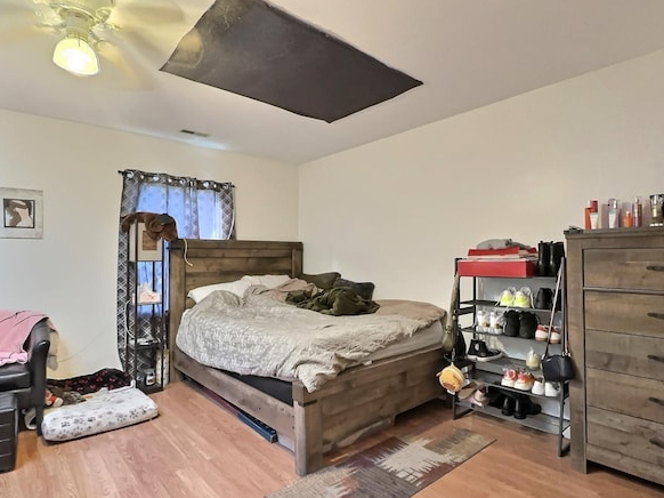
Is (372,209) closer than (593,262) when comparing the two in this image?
No

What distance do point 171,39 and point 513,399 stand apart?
309cm

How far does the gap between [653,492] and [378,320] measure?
1675 mm

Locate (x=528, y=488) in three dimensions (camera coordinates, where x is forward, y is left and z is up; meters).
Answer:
(1.91, -0.99, -1.20)

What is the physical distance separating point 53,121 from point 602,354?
437 centimetres

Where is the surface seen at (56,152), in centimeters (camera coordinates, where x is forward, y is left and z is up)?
(334, 238, 83)

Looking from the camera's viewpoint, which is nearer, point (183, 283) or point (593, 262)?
point (593, 262)

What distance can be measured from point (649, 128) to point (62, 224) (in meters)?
4.39

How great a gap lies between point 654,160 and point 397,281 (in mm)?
2054

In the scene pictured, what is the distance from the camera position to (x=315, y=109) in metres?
2.98

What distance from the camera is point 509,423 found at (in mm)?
2663

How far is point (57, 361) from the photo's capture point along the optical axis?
3171 mm

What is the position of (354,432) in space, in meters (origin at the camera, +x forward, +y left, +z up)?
(2.32, -0.14, -1.11)

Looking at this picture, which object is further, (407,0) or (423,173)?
(423,173)

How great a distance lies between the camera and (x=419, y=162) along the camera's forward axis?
3485 millimetres

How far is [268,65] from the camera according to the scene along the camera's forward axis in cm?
227

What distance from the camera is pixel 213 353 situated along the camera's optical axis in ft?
9.47

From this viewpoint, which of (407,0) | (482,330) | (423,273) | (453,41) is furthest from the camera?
(423,273)

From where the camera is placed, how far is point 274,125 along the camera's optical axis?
11.2 ft

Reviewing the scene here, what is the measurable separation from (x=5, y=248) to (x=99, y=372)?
1283 mm

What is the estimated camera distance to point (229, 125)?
3.41m

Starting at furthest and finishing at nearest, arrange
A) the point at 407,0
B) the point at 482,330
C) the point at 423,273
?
the point at 423,273, the point at 482,330, the point at 407,0

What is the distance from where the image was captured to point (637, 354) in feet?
6.26
